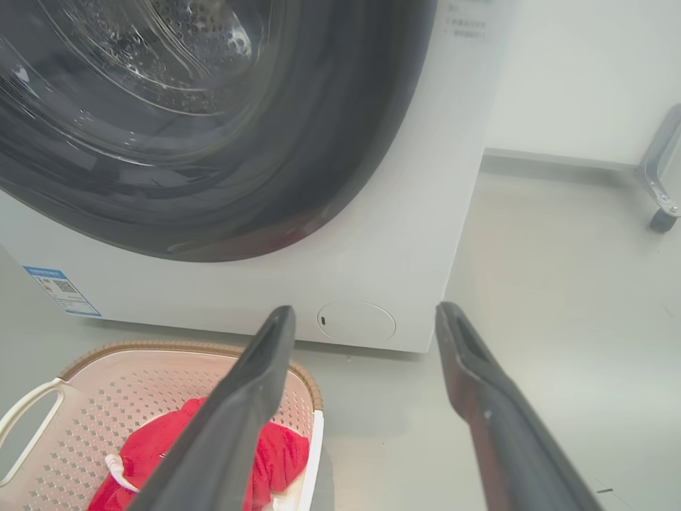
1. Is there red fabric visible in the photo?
Yes, there is.
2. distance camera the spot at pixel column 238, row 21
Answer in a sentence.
The spot at pixel column 238, row 21 sits 12 in from the camera.
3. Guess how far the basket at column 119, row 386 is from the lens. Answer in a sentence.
The camera sees the basket at column 119, row 386 at a depth of 15 in.
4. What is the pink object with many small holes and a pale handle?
It is a laundry basket.
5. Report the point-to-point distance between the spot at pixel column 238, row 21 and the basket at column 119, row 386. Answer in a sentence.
From the spot at pixel column 238, row 21 to the basket at column 119, row 386 it is 15 in.
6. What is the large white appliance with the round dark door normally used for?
It is normally used for washing clothes.
